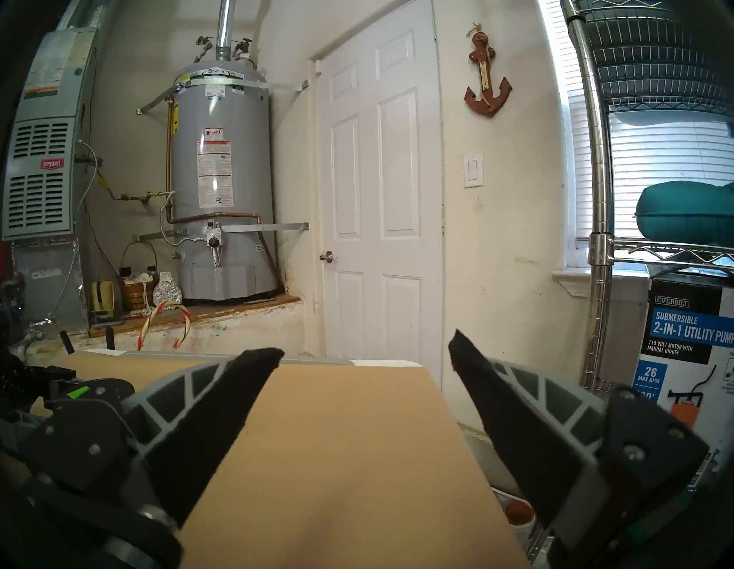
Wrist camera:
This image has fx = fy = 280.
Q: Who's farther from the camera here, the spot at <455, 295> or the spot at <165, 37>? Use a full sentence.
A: Given the spot at <455, 295> and the spot at <165, 37>, the farther one from the lens is the spot at <165, 37>.
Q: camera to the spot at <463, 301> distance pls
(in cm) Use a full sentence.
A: The spot at <463, 301> lies at roughly 101.6 centimeters from the camera.
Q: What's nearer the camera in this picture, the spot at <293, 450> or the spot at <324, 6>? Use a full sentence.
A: Between the spot at <293, 450> and the spot at <324, 6>, the one that comes first in depth is the spot at <293, 450>.
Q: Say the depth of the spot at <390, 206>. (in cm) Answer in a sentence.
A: The camera's distance to the spot at <390, 206> comes out to 126.7 centimeters.
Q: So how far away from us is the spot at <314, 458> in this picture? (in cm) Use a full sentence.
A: The image puts the spot at <314, 458> at a depth of 23.7 centimeters.
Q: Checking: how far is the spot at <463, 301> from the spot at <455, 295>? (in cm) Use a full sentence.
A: The 3D distance between the spot at <463, 301> and the spot at <455, 295> comes to 4.1 centimeters.
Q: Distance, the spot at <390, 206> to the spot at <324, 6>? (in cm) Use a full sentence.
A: distance from the spot at <390, 206> to the spot at <324, 6> is roughly 135.9 centimeters
